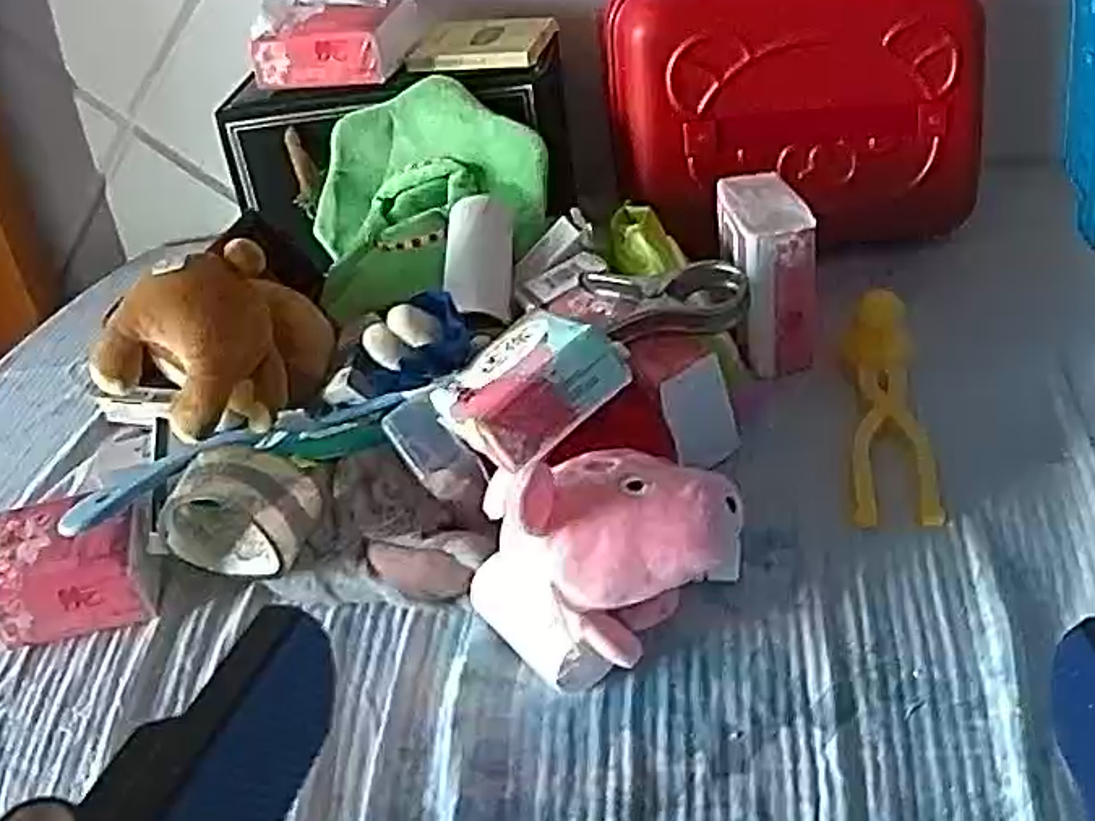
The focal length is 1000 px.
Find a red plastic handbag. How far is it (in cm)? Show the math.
Pixel: (834, 73)
Endpoints: (605, 74), (982, 49)
Size in the image = √((982 − 605)² + (74 − 49)²) = 378 px
True size ≈ 29.2 cm
Depth = focal length × true size / size in the image = 1000 × 29.2 / 378 = 77.2 cm
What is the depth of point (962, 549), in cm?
55.3
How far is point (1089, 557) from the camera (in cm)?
53.8
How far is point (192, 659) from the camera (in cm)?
51.2
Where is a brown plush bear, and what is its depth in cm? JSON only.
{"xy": [221, 330], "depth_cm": 54.2}
